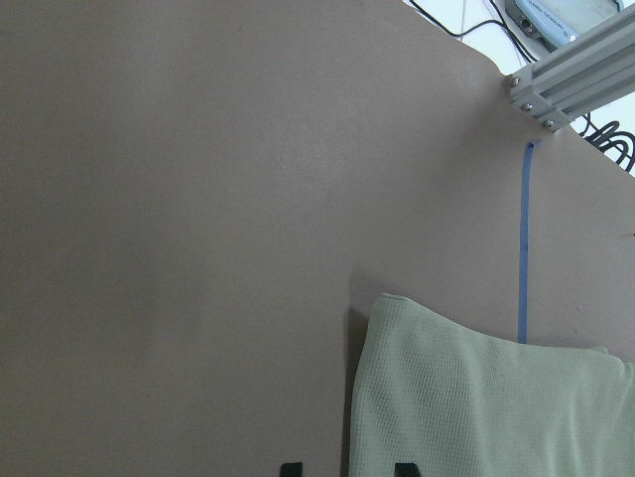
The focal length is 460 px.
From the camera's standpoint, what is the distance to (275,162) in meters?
0.279

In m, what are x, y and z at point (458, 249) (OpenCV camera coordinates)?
(0.106, 0.007, 0.346)

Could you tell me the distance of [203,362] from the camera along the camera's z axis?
0.750 feet

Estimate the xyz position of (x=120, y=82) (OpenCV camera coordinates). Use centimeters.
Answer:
(-10.3, -8.3, 24.1)

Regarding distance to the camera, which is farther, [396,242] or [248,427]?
[396,242]

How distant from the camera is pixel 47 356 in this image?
7.69 inches

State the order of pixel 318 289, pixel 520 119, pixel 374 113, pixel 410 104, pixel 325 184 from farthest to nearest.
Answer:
pixel 520 119 → pixel 410 104 → pixel 374 113 → pixel 325 184 → pixel 318 289

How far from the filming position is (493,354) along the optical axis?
337 mm

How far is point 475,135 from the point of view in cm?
39.0

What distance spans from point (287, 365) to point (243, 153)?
0.123m

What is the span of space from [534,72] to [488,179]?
112 mm

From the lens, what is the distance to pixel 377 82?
0.343 meters

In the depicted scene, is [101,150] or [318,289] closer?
[101,150]

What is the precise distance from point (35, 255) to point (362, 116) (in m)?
0.221

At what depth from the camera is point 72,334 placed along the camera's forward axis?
7.96 inches

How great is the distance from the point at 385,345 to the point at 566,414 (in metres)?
0.187

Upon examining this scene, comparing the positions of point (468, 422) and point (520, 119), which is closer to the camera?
point (468, 422)

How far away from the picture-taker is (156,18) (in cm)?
26.0

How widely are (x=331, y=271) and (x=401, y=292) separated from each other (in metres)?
0.056

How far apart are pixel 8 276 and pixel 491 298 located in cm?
30.9

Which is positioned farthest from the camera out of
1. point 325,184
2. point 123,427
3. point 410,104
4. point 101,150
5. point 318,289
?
point 410,104

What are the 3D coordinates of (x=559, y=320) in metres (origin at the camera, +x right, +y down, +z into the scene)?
(0.205, 0.067, 0.391)

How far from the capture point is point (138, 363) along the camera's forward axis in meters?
0.213
